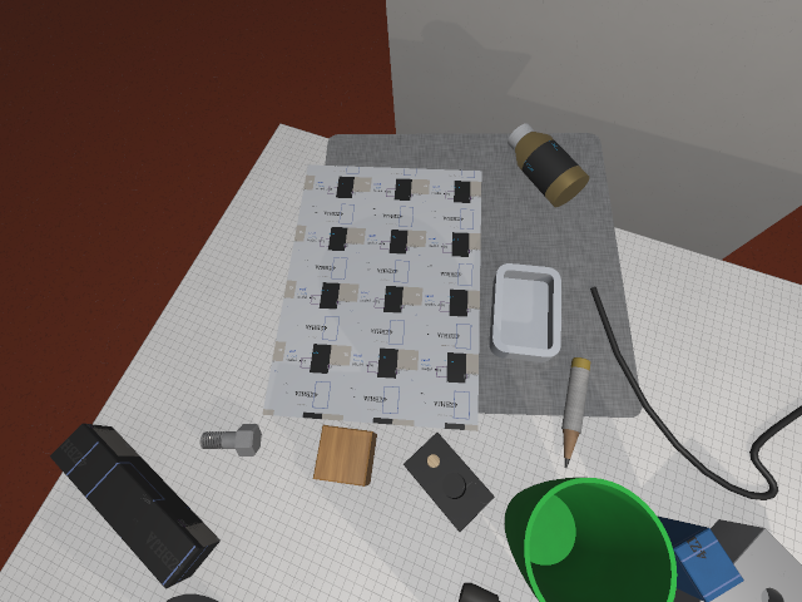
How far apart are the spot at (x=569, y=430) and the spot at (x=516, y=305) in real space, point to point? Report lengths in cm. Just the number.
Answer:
13.1
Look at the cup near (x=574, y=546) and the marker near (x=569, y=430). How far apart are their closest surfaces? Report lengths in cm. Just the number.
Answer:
2.1
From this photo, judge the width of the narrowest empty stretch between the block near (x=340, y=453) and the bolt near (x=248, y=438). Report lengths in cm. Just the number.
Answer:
6.4
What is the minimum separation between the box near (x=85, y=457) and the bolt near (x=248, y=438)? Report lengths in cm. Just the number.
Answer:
4.6
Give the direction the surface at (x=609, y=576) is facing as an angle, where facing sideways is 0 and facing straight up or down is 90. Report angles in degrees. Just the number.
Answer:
5
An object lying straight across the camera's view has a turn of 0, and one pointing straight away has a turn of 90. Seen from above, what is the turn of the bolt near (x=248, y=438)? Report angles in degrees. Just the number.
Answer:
0
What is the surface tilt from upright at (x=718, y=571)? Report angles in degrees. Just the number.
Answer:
90
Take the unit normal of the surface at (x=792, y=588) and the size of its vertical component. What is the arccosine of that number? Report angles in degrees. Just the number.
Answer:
0
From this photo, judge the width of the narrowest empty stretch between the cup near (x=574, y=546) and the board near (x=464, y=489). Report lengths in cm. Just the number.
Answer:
1.3
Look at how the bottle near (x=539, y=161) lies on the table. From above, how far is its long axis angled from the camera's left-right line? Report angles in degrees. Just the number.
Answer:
58
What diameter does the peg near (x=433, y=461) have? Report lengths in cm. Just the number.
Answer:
1.0
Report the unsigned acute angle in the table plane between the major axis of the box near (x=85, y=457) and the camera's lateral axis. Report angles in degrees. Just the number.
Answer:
38
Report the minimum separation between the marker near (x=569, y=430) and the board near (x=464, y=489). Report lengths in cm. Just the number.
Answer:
7.0
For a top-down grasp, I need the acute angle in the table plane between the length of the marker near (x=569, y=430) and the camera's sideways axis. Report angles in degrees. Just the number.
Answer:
74
